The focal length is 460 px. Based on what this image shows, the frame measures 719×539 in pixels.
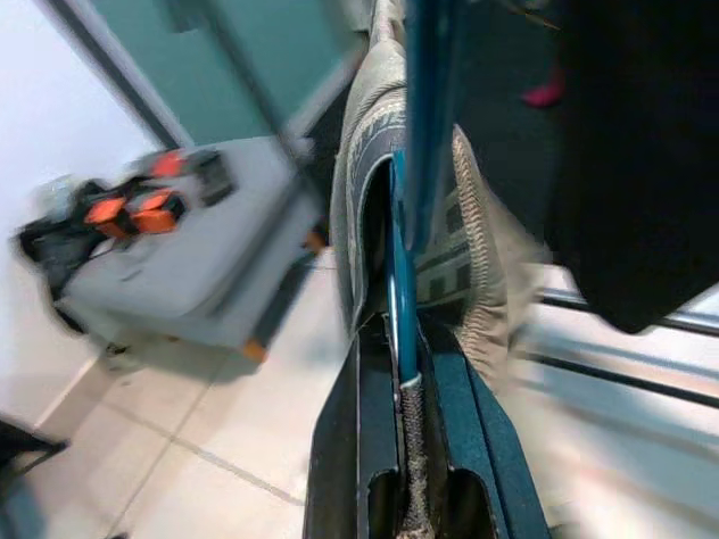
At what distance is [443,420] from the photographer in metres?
0.071

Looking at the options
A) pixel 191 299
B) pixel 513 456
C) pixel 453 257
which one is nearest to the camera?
pixel 513 456

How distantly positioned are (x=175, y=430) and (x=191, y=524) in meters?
0.217

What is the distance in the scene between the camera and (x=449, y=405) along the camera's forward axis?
73 mm

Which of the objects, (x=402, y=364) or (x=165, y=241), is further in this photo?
(x=165, y=241)

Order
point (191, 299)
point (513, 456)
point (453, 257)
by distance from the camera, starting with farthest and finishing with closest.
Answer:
point (191, 299)
point (453, 257)
point (513, 456)

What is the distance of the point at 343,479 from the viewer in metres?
0.067

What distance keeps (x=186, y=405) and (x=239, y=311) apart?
0.317 meters

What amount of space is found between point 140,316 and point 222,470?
34.5 centimetres

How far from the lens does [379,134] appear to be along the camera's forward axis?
0.105 m

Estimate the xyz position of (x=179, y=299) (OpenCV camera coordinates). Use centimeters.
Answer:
(-31.6, 5.2, 80.6)

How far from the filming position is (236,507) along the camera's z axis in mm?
864

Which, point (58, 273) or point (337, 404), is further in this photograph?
point (58, 273)

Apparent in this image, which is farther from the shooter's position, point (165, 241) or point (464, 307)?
point (165, 241)

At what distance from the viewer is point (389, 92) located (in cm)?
12.2

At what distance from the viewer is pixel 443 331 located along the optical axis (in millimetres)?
88

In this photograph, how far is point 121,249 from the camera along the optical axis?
3.059 feet

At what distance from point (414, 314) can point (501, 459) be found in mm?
30

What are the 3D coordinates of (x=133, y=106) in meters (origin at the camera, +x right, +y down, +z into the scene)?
(-0.578, -0.418, 1.169)

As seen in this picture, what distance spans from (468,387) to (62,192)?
114.7cm

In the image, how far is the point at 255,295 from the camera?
3.086ft

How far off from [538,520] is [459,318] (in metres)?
0.060

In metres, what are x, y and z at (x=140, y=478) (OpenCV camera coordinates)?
(-0.466, 0.444, 0.981)
